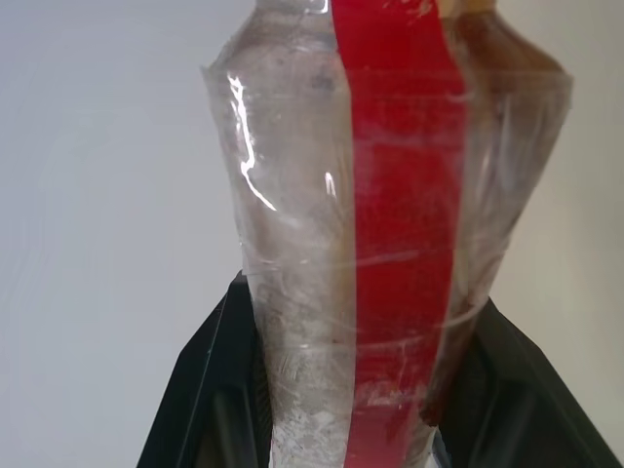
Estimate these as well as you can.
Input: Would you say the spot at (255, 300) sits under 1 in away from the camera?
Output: no
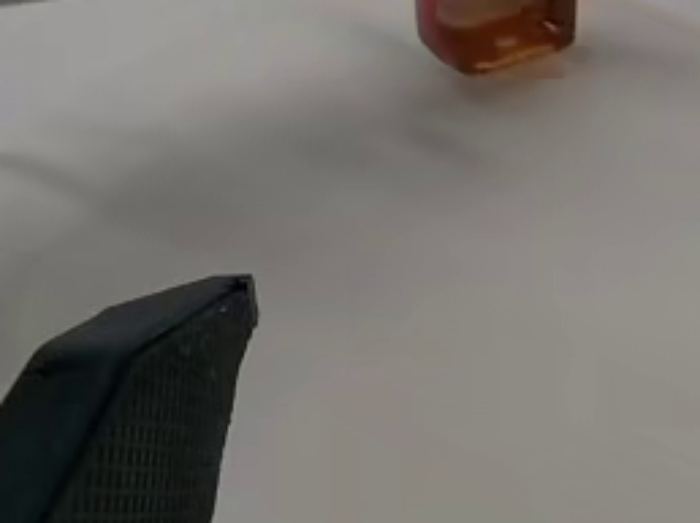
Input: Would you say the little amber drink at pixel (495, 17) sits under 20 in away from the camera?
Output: yes
